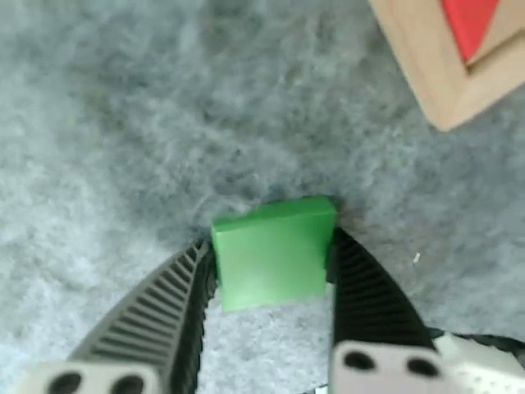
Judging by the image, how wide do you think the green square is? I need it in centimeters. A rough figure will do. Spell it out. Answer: Four centimetres
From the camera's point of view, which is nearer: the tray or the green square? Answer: The tray
